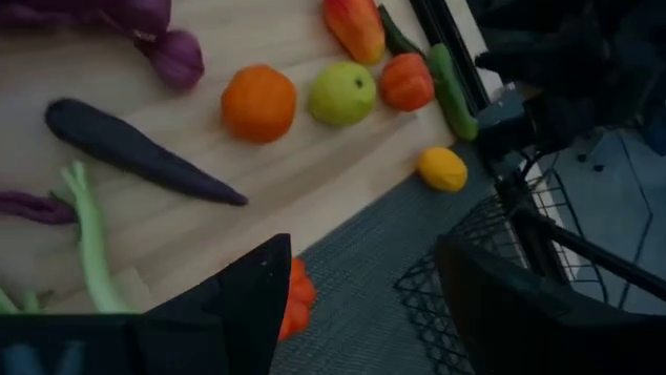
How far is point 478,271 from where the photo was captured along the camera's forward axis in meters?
0.08

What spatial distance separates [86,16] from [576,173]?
347.2cm

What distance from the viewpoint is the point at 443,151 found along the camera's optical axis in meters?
0.47

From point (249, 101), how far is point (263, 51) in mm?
119

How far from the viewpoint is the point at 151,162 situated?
0.28 m

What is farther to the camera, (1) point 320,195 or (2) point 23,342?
(1) point 320,195

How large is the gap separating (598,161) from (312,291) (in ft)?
12.71

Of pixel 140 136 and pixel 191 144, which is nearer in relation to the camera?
pixel 140 136

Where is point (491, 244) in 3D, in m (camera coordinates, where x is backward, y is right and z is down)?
(-0.566, 0.266, 0.096)

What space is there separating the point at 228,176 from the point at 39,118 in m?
0.15

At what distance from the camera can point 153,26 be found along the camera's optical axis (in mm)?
275

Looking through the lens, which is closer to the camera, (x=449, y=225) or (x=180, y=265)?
(x=180, y=265)

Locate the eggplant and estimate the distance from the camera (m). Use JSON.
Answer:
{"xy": [136, 155], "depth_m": 0.270}

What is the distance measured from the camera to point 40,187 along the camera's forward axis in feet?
0.83

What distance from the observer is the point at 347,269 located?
39.3 cm

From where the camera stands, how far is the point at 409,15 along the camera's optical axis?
1.863 feet

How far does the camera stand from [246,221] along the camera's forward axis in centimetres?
33.8

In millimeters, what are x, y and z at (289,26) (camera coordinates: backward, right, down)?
(-417, -53, -197)
